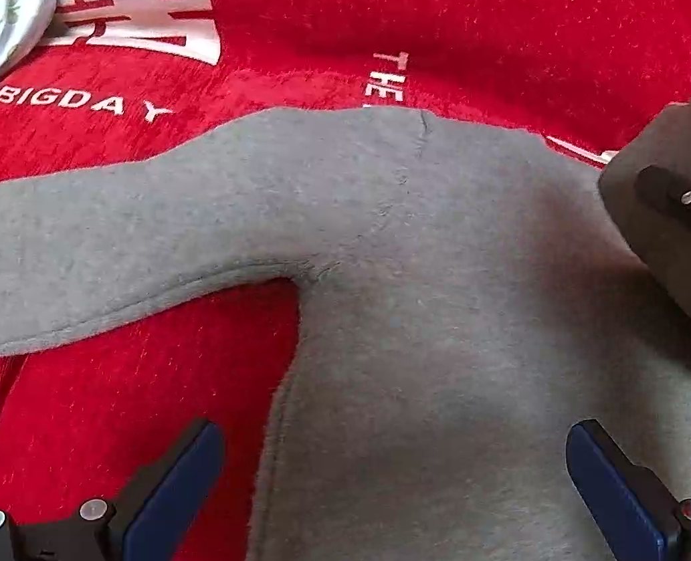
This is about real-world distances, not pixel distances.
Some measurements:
direct distance the spot at pixel (514, 134)–the spot at pixel (309, 5) - 0.210 meters.
the spot at pixel (620, 192) vs the spot at pixel (612, 146) nearer camera - The spot at pixel (620, 192).
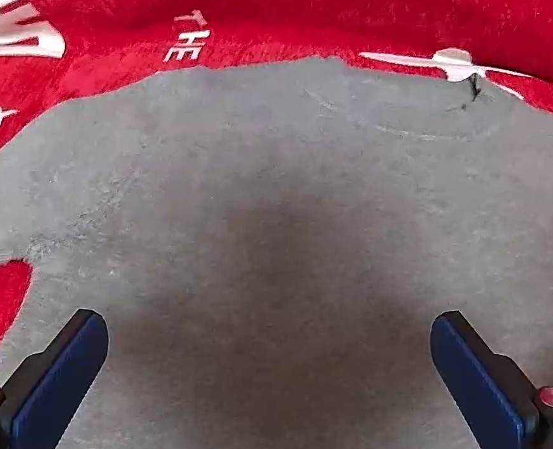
direct distance the spot at pixel (336, 35)–the spot at pixel (459, 116) - 0.139 meters.
the spot at pixel (336, 35) vs the spot at pixel (551, 372) nearer camera - The spot at pixel (551, 372).
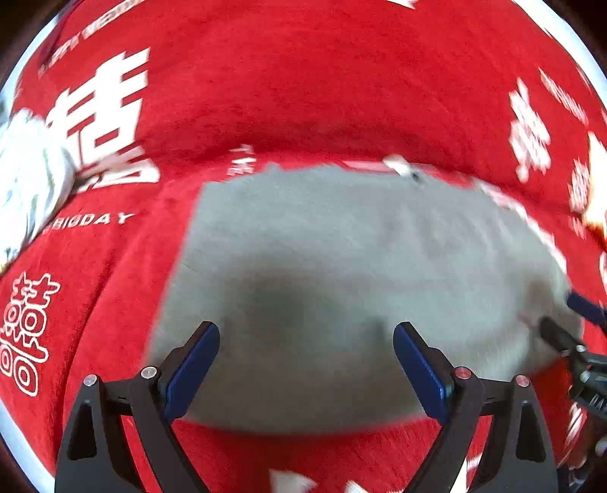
direct distance the spot at pixel (111, 178)–the spot at pixel (426, 430) - 0.609 meters.
the spot at pixel (120, 145) vs the spot at pixel (426, 430) nearer camera - The spot at pixel (426, 430).
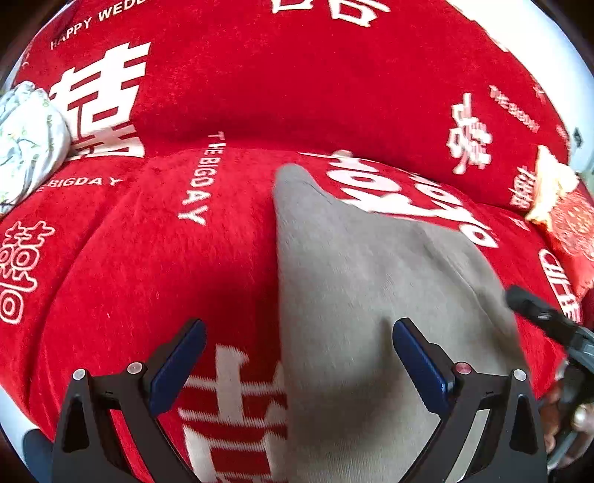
direct distance the spot at pixel (243, 198)–the spot at pixel (417, 408) - 0.264 meters.
the spot at pixel (163, 207) vs the spot at pixel (417, 408) nearer camera - The spot at pixel (417, 408).
